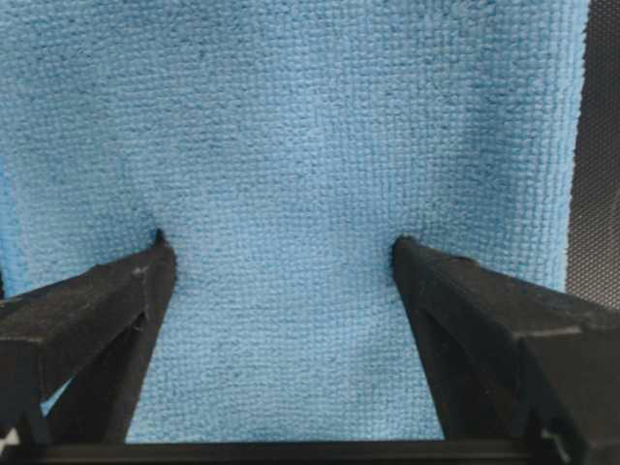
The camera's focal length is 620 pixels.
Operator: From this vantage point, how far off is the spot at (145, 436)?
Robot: Approximately 16.5 cm.
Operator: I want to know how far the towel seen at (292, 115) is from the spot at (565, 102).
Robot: Approximately 6.3 cm.
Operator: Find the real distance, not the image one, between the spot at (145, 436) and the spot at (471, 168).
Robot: Approximately 11.0 cm.
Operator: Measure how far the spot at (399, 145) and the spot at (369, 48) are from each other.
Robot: Approximately 2.5 cm.
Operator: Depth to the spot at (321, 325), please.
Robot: Approximately 16.2 cm.
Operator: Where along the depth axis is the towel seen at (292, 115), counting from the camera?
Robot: Approximately 14.7 cm.
